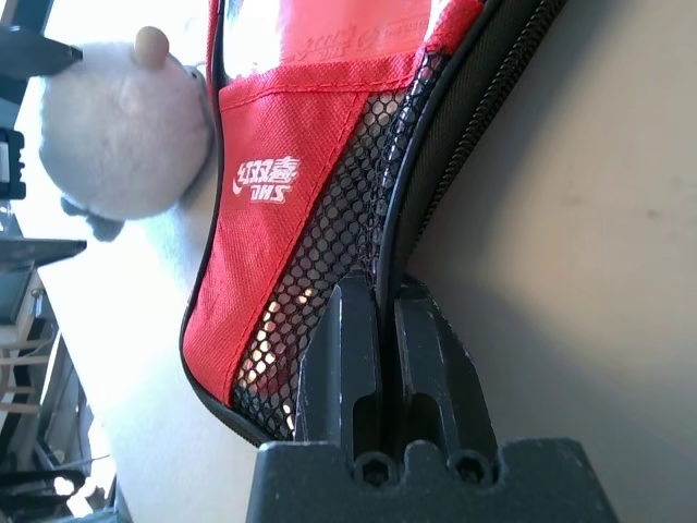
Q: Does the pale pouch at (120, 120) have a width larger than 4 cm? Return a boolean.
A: true
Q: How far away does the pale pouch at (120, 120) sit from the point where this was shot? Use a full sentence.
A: Along the camera's viewing axis, the pale pouch at (120, 120) is 7.6 in out.
